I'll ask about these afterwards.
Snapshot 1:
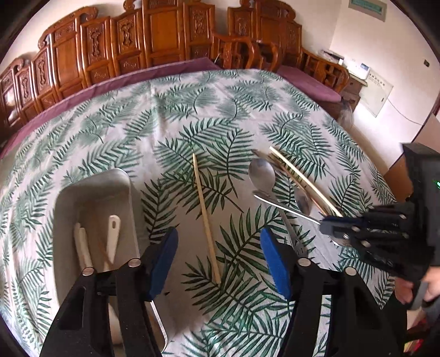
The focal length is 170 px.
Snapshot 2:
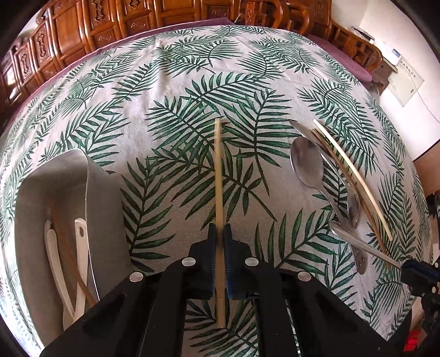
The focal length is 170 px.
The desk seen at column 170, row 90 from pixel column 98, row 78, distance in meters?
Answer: 0.192
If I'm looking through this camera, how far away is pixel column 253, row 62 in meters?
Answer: 0.231
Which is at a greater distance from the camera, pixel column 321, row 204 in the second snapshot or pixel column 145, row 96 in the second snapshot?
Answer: pixel column 145, row 96 in the second snapshot
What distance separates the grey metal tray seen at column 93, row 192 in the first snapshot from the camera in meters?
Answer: 0.186
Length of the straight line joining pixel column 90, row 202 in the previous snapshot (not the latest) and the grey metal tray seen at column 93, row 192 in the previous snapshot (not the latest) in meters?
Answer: 0.021
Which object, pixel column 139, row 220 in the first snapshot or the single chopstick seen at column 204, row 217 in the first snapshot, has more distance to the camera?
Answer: single chopstick seen at column 204, row 217 in the first snapshot
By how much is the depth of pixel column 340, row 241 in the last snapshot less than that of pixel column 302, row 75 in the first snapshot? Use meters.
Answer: 0.825
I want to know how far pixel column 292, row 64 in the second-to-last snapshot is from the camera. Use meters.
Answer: 1.109
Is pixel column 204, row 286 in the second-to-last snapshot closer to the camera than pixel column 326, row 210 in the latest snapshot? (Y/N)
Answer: N.
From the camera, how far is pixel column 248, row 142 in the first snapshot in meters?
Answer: 0.301
